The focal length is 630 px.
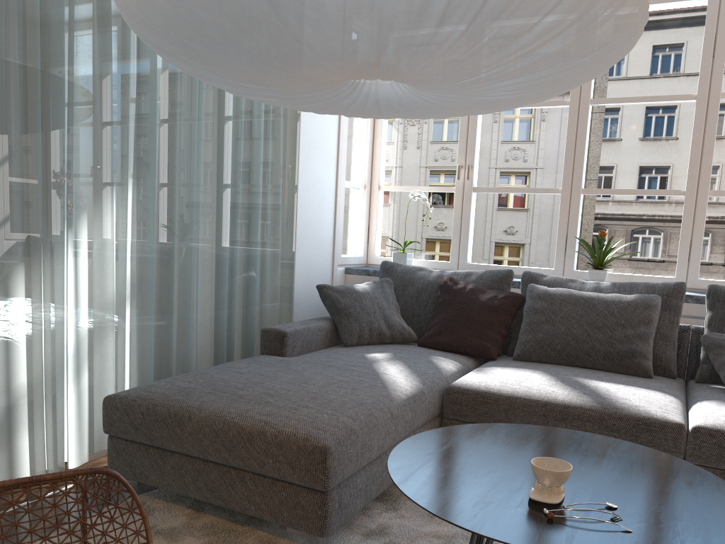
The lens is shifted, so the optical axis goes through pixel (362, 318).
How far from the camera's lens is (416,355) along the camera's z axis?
125 inches

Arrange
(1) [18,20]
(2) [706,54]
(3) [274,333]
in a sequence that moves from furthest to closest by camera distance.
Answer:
(2) [706,54] → (3) [274,333] → (1) [18,20]

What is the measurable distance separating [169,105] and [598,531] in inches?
93.0

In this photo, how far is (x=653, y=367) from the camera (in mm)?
3061

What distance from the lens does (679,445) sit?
233cm

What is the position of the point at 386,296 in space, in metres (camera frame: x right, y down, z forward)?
(0.14, -0.13, 3.60)

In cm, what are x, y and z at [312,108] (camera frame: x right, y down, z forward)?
(-17, -71, 210)

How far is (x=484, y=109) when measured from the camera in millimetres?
1993

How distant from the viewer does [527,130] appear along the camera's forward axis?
58.1 metres

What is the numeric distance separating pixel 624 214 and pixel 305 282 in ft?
187

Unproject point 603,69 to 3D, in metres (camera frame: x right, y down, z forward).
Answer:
(0.68, -0.70, 1.77)

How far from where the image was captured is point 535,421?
2.56 metres

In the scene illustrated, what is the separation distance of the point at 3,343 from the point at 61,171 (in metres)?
0.64

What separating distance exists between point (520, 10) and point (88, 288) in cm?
185

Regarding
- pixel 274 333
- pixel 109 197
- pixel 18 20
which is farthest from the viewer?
pixel 274 333

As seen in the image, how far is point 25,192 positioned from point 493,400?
1.94m

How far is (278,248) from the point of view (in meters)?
3.54

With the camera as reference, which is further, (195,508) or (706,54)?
(706,54)

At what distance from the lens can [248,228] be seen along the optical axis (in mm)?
3269

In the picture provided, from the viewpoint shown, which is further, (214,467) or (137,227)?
(137,227)

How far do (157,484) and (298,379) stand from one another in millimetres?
658

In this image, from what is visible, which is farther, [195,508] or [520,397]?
[520,397]

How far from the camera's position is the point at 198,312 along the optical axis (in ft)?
9.83
